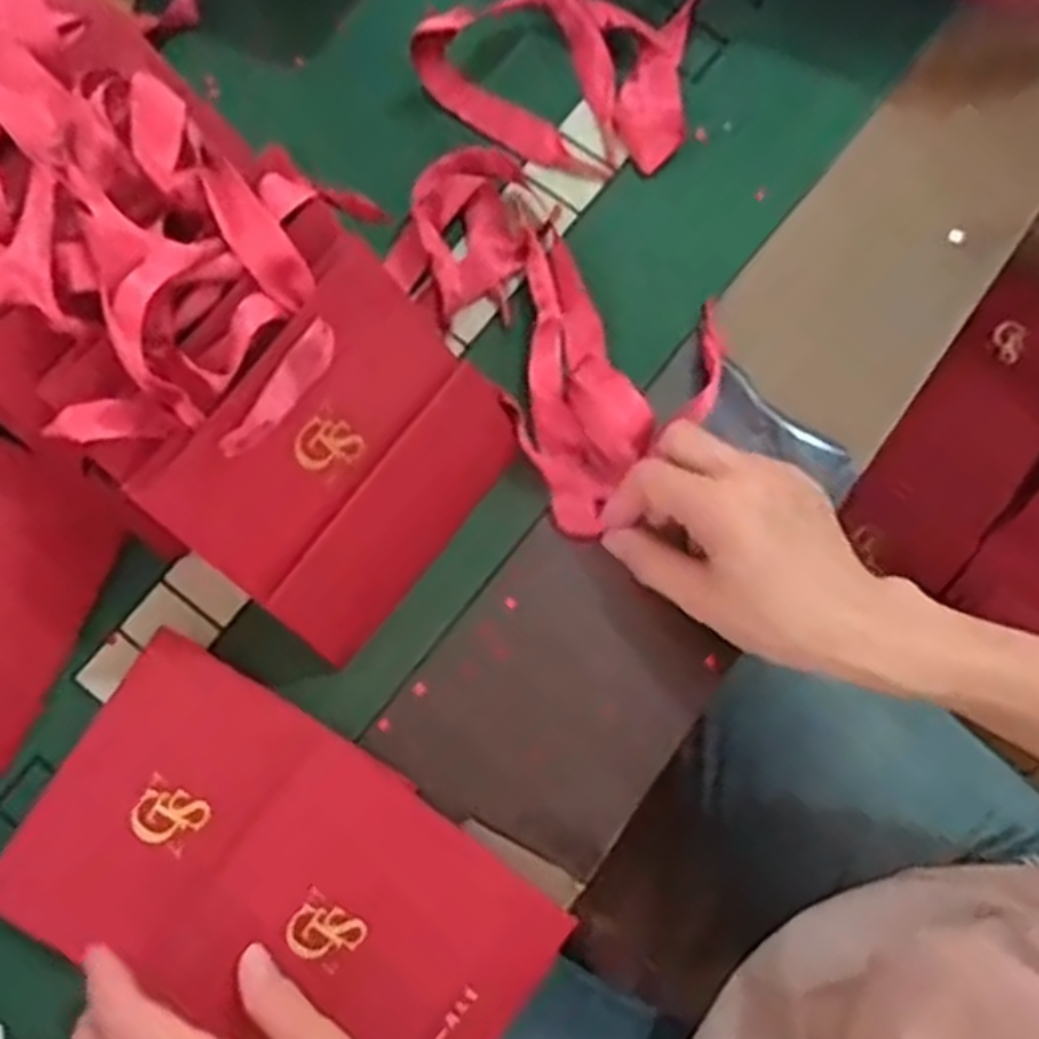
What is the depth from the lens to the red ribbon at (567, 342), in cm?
50.9
